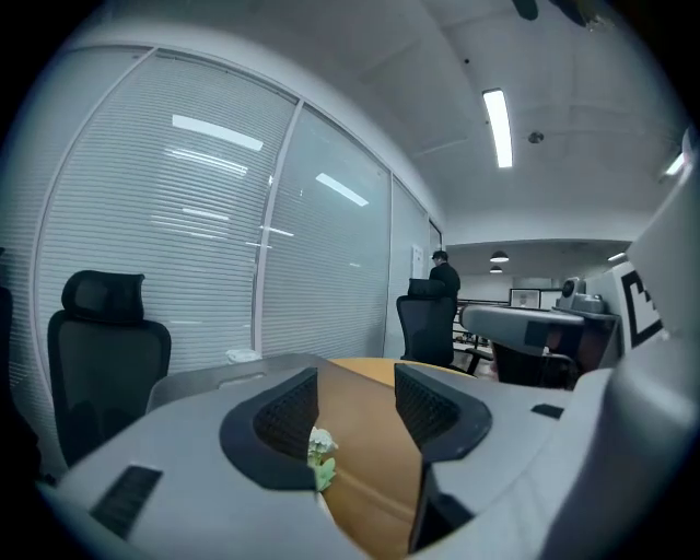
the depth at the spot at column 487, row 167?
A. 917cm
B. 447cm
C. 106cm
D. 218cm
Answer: D.
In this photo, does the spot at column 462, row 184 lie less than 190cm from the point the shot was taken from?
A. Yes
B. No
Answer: B.
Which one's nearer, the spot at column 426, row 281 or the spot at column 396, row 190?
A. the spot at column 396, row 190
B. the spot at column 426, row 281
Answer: B.
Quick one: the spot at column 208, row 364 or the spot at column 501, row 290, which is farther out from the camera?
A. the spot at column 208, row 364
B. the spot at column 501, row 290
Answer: B.
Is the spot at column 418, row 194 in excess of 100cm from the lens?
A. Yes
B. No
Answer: A.
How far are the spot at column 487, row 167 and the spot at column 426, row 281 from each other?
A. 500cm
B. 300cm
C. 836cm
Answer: B.
